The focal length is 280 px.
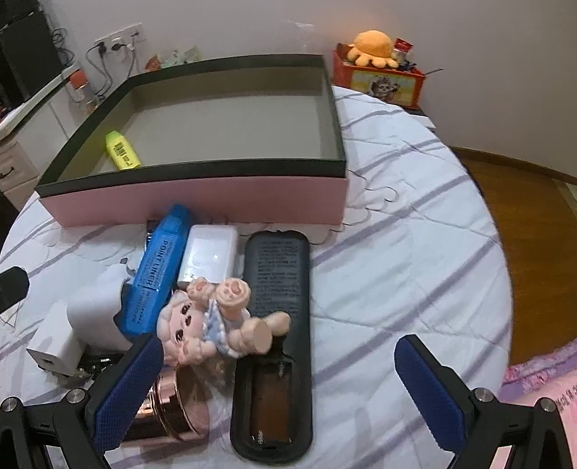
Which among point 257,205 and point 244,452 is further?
point 257,205

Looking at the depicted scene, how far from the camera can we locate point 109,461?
0.103 m

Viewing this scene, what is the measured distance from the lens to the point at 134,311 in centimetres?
14.2

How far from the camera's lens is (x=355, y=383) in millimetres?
141

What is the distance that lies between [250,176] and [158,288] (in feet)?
0.306

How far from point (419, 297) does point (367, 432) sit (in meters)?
0.096

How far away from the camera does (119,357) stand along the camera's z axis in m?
0.145

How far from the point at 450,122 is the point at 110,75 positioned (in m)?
1.705

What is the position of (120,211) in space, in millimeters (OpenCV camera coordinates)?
(-144, -23, 207)

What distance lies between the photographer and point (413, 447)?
0.368ft

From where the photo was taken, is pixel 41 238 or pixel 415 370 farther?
pixel 41 238

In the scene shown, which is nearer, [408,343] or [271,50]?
[408,343]

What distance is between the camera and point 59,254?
201 mm

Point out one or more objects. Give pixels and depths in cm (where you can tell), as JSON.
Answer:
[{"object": "black remote", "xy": [276, 337]}, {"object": "orange plush", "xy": [377, 47], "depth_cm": 80.3}, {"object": "copper can", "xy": [175, 409], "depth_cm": 10.4}, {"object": "doll", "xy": [215, 324], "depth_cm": 12.7}, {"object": "blue highlighter", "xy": [159, 272], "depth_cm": 16.2}, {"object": "white adapter", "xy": [210, 254], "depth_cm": 18.0}]

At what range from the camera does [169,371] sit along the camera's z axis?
119mm

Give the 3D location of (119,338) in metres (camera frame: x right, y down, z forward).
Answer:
(-0.105, 0.062, 0.139)

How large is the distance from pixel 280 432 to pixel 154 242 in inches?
5.72

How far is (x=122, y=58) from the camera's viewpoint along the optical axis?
0.870 m
